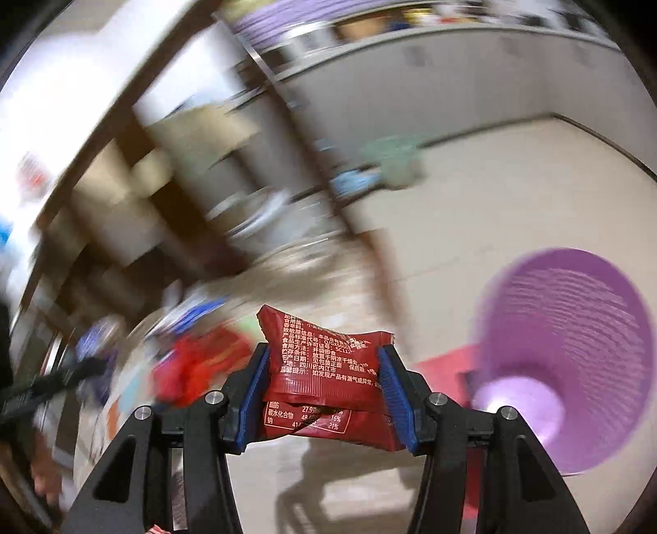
Find the depth of pixel <316, 382>. Answer: ~9.2 cm
I need to know: is pixel <443, 249> over 60 cm from the camera? Write 1 for yes and 0 for no. Answer: 1
Tell me the distance between the camera and pixel <439, 229>. Answer: ~84.8 cm
Compute the depth of pixel <187, 372> in camera coordinates. Answer: ~23.8 cm
